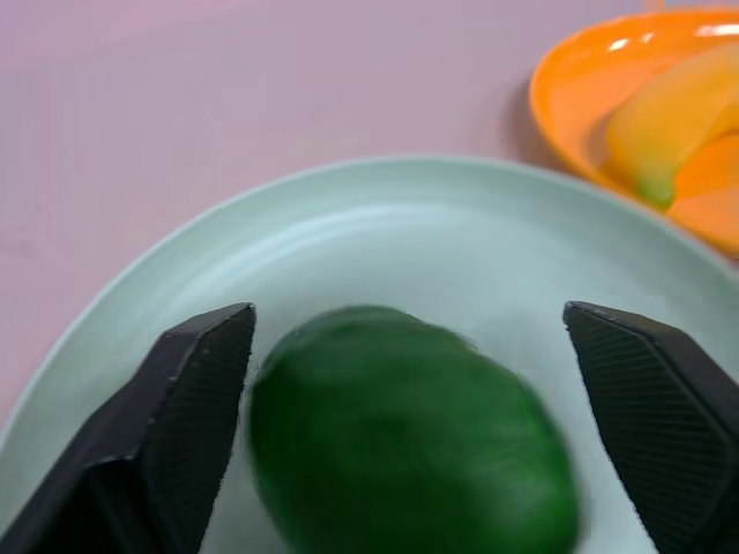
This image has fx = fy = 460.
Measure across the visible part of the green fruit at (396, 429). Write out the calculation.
Real size ≈ 6.2 cm
Edge pixels: (248, 429), (558, 429)
Size in pixels = 558 − 248 = 310 px
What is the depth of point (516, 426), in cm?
8.0
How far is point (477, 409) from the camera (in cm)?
8.0
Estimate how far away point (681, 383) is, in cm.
6.5
